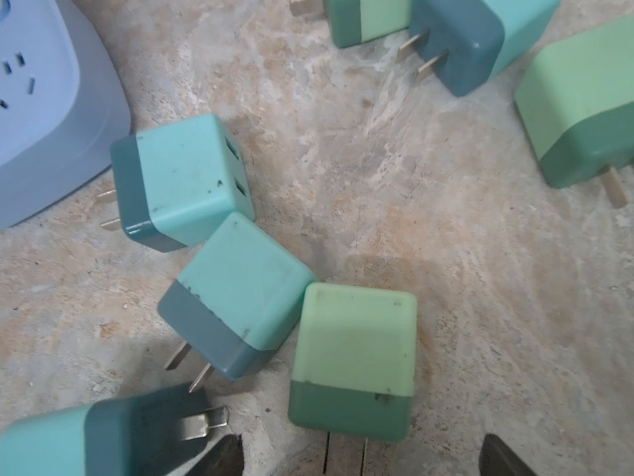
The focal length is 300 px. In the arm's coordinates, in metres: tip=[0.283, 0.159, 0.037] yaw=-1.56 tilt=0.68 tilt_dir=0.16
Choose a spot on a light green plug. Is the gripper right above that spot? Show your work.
Light green plug: pixel (354, 359)
Going straight down, the gripper lands at: (358, 429)
Gap right in the picture: about 0.001 m
Gap up in the picture: about 0.027 m
Picture right, in the arm's axes = (cos(yaw), sin(yaw)) = (cos(-1.56), sin(-1.56)) = (0.011, -1.000)
Picture up, in the arm's axes = (-sin(yaw), cos(yaw)) = (1.000, 0.011)
Move = gap right * picture right + gap up * picture up = 0.001 * (0.011, -1.000) + 0.027 * (1.000, 0.011) = (0.027, -0.001) m
New position = tip + move = (0.283, 0.159) + (0.027, -0.001) = (0.310, 0.158) m
Length of the move = sqrt(0.027^2 + (-0.001)^2) = 0.027 m
Lined up (within 0.02 m)? 0.027 >= 0.02, so no
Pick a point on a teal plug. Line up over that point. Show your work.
Teal plug: pixel (94, 451)
Going straight down, the gripper lands at: (358, 429)
Gap right in the picture: about -0.076 m
Gap up in the picture: about 0.003 m
Picture right, in the arm's axes = (cos(yaw), sin(yaw)) = (cos(-1.56), sin(-1.56)) = (0.011, -1.000)
Picture up, in the arm's axes = (-sin(yaw), cos(yaw)) = (1.000, 0.011)
Move = gap right * picture right + gap up * picture up = -0.076 * (0.011, -1.000) + 0.003 * (1.000, 0.011) = (0.002, 0.076) m
New position = tip + move = (0.283, 0.159) + (0.002, 0.076) = (0.285, 0.235) m
Length of the move = sqrt(0.002^2 + 0.076^2) = 0.076 m
Already lined up (within 0.02 m)? 0.076 >= 0.02, so no
